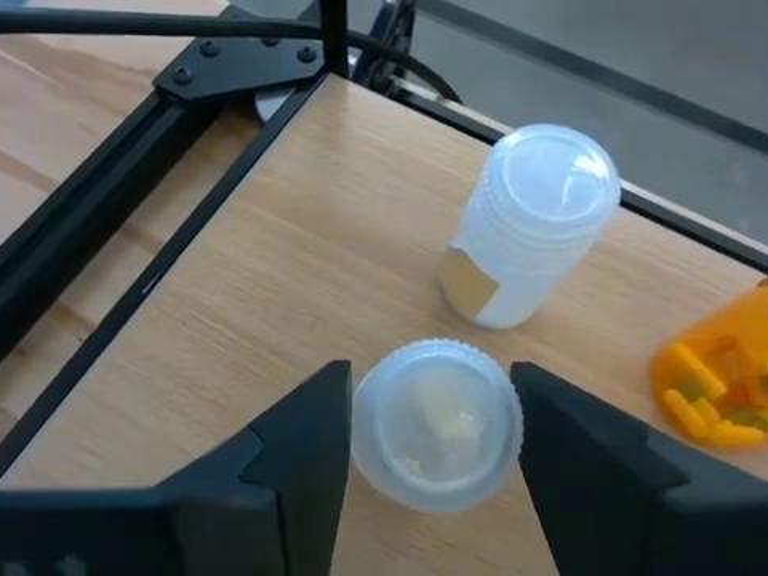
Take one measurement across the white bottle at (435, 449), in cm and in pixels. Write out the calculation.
True size ≈ 3.3 cm
Edge pixels: (431, 512), (443, 340)
Size in pixels = √((443 − 431)² + (512 − 340)²) = 172 px
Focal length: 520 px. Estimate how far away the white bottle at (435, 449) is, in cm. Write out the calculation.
Depth = focal length × true size ÷ size in pixels = 520 × 3.3 ÷ 172 = 10.0 cm
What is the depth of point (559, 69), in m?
1.420
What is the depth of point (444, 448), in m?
0.099
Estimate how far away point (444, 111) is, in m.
0.237
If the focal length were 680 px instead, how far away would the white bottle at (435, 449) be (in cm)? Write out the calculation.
Depth = focal length × true size ÷ size in pixels = 680 × 3.3 ÷ 172 = 13.0 cm
